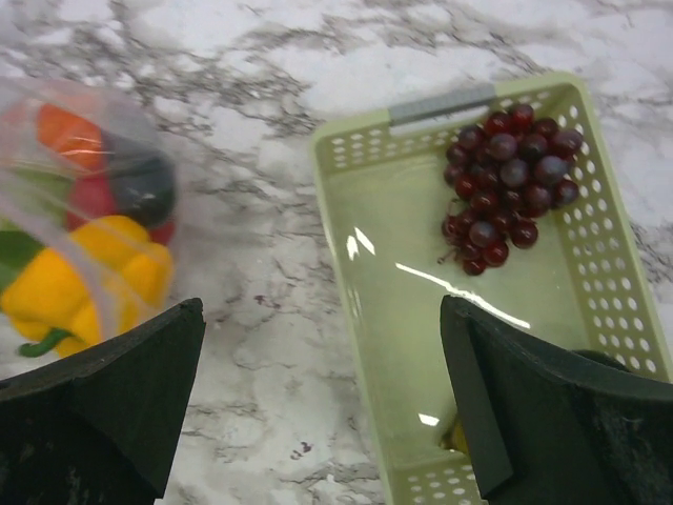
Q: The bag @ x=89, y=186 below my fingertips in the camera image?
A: no
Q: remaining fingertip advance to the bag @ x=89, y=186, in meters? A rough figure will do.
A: 0.11
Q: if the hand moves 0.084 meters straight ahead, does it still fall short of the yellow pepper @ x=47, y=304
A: no
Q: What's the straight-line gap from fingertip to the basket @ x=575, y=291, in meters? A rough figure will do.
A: 0.30
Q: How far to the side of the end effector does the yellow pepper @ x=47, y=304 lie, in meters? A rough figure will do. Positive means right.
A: -0.14
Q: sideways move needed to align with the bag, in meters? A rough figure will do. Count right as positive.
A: -0.15
